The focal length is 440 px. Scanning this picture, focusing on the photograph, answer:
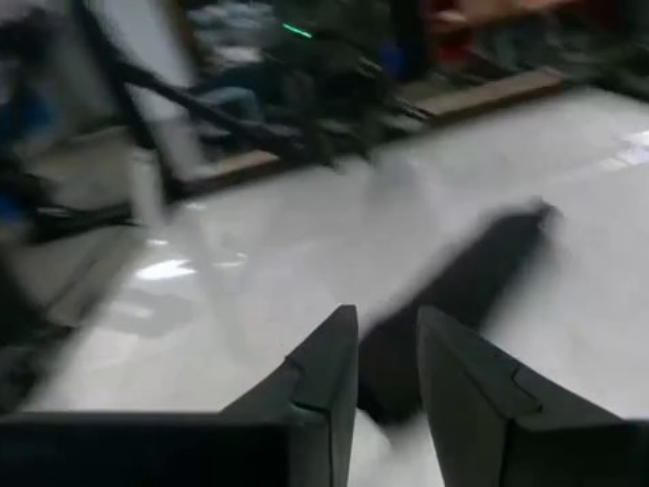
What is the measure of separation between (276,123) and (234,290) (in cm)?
22.3

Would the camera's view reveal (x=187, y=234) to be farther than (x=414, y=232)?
Yes

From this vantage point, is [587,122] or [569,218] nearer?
[569,218]

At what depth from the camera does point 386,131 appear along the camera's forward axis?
59.9 centimetres

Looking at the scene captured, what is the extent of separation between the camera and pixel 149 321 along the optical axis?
0.451 m

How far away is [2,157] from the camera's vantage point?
2.255 ft

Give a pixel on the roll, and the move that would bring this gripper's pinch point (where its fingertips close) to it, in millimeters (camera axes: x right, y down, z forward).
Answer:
(456,305), offset (76, 24, 194)

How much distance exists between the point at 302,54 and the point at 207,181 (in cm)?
31.2

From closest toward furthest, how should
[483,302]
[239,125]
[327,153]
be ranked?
[483,302]
[327,153]
[239,125]

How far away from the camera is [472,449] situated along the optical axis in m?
0.071

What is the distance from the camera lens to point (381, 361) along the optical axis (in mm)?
264

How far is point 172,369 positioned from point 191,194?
1.492ft

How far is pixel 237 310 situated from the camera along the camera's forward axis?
1.390ft

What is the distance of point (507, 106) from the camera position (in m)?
0.733

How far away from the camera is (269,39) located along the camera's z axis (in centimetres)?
54.7

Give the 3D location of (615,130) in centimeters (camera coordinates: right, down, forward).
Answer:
(37.7, -14.6, 54.2)

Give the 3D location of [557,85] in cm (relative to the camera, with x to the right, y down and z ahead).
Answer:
(39.5, -26.7, 71.6)

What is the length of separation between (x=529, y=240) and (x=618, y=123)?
35.0 cm
